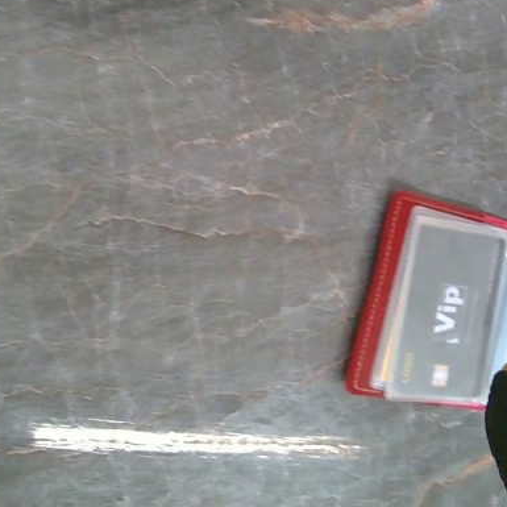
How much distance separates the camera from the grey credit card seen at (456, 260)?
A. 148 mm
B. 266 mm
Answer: B
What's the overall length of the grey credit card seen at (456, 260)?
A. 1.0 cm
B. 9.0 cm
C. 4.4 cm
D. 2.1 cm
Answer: B
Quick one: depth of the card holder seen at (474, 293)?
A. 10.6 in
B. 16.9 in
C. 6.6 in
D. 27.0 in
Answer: A
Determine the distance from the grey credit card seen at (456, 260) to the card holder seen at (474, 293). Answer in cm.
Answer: 2.1 cm.
